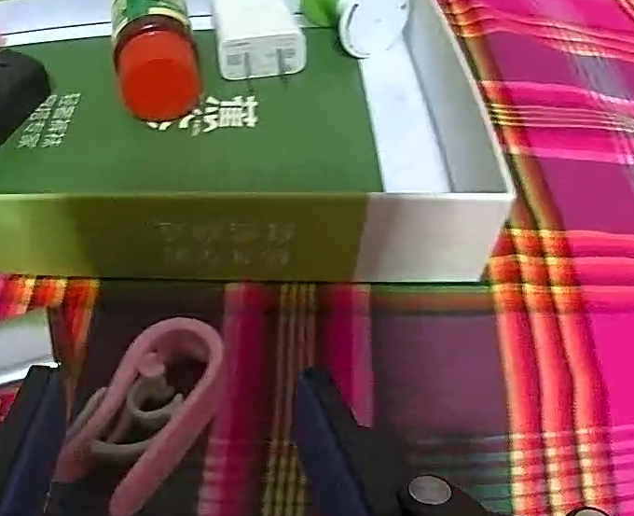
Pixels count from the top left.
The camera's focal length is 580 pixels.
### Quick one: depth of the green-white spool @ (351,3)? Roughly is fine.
20cm

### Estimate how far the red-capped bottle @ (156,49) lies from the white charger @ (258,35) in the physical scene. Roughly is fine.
4cm

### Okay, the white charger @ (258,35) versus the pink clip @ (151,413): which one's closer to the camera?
the pink clip

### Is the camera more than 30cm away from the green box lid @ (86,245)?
no

